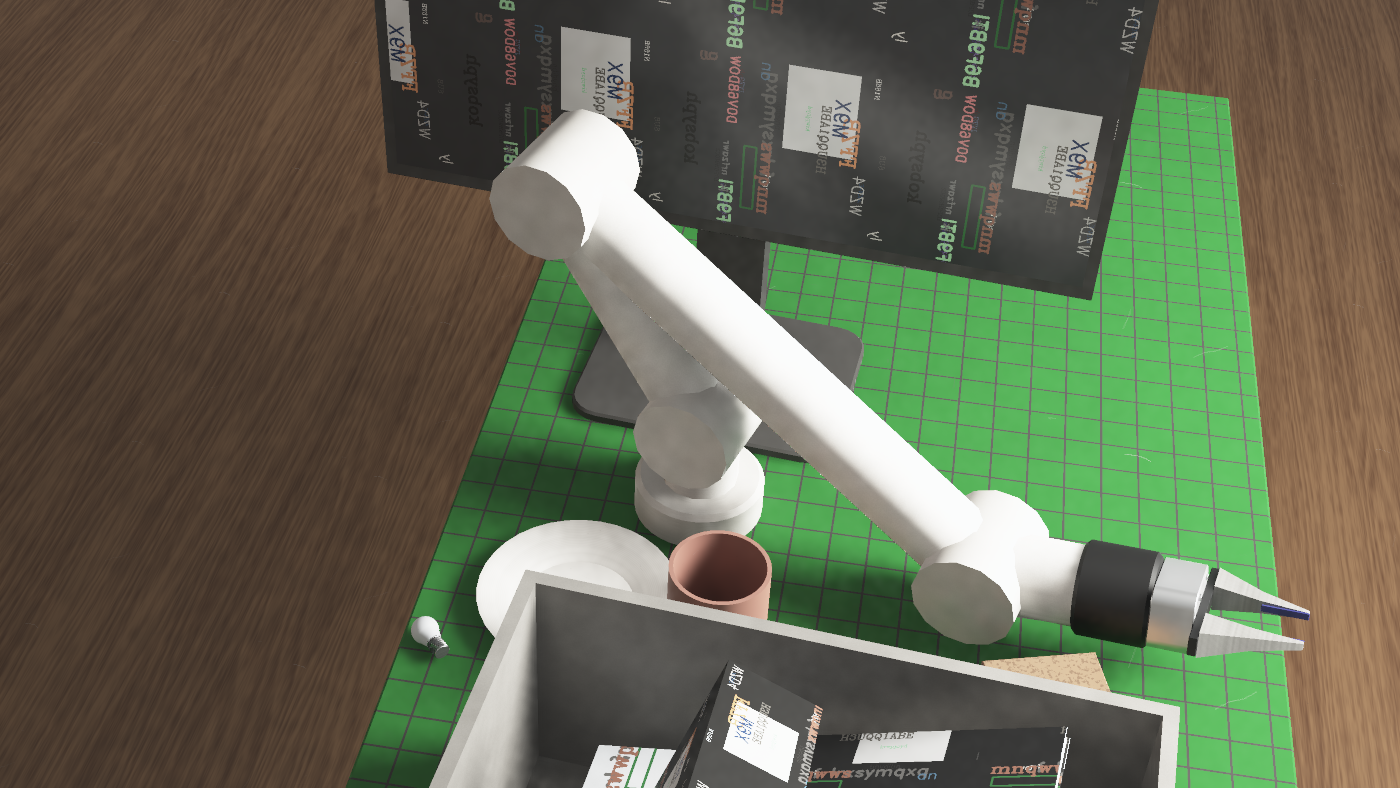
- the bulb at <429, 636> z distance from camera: 4.3 feet.
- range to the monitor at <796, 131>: 4.6 feet.
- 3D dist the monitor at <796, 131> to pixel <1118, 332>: 1.3 feet.
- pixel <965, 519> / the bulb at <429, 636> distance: 1.3 feet.
